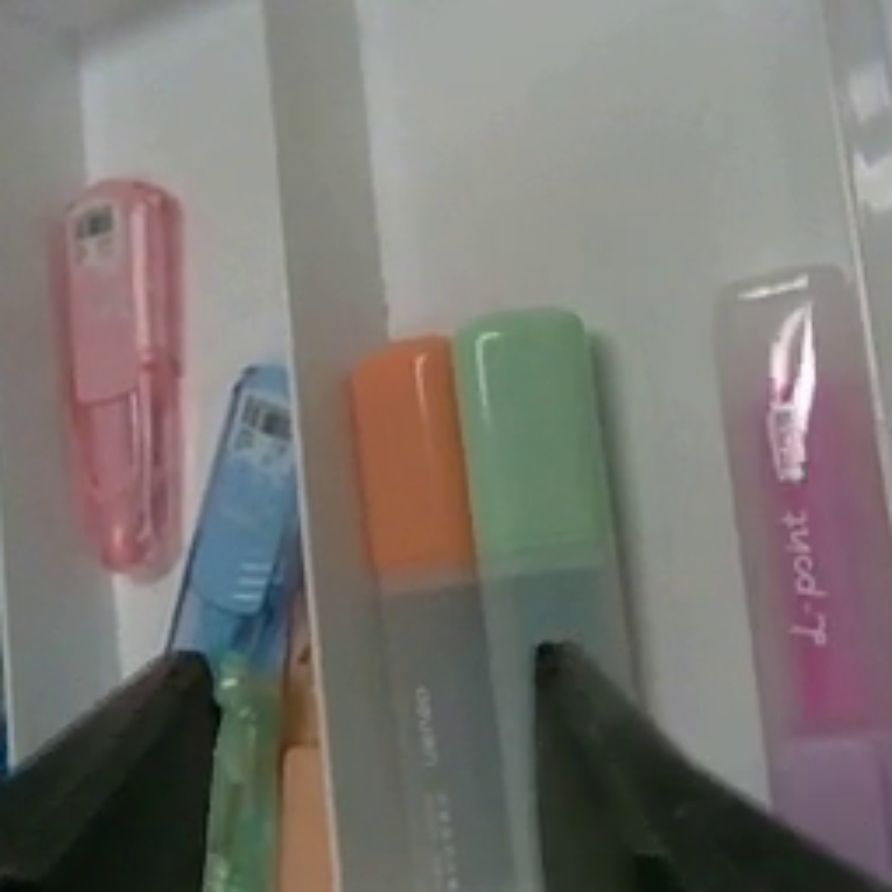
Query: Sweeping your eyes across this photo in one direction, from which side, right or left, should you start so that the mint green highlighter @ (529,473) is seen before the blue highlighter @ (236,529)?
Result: right
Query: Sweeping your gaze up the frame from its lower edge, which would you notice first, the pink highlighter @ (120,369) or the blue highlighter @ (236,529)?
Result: the blue highlighter
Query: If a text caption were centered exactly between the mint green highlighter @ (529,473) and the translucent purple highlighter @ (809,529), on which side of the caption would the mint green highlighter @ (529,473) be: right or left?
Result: left
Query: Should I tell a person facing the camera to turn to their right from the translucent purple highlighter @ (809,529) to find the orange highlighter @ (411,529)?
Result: yes
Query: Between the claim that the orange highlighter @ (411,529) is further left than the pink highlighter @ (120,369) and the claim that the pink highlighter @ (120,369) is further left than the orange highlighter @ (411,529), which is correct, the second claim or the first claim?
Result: the second claim
